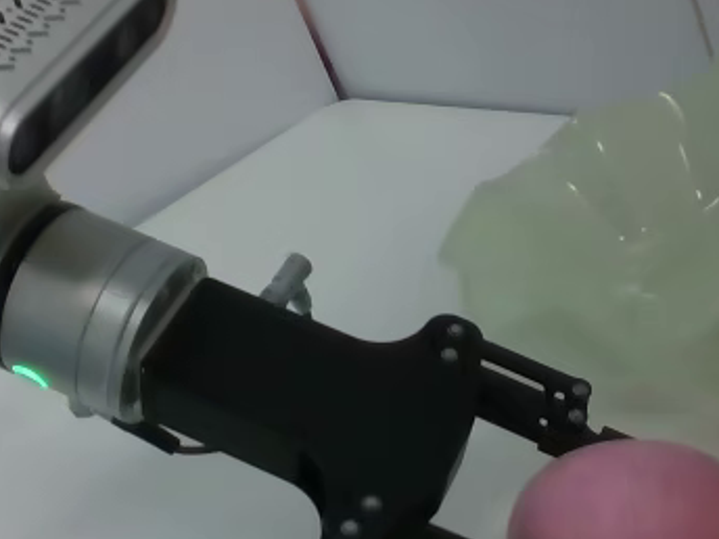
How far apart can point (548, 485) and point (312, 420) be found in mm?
72

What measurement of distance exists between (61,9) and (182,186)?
2.099 ft

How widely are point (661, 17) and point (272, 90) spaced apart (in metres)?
0.381

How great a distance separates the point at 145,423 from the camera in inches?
14.49

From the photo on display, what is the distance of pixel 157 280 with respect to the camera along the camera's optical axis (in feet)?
1.136

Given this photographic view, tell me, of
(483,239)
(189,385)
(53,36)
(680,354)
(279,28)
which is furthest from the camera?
(279,28)

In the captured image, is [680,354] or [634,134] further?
[634,134]

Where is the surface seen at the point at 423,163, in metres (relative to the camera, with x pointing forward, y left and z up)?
(0.790, -0.039, 0.065)

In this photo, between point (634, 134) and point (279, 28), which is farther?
point (279, 28)

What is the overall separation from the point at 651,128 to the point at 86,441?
315mm

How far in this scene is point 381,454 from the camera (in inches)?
13.28

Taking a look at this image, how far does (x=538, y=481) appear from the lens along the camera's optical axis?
367 mm

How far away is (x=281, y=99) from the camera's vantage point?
96.7 cm

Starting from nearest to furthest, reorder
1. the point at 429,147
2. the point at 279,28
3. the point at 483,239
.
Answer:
the point at 483,239 → the point at 429,147 → the point at 279,28

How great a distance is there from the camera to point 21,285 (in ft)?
1.141

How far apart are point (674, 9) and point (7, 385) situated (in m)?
0.429

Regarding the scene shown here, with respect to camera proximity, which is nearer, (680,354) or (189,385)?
(189,385)

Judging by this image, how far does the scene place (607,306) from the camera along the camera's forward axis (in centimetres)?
53.7

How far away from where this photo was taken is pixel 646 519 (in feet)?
1.110

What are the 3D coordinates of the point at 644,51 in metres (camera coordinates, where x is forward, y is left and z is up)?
(0.673, -0.146, 0.112)

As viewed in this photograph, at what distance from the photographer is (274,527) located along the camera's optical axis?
50.0cm

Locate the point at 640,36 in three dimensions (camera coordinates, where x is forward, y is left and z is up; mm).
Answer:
(669, -143, 119)

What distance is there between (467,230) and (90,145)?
436mm
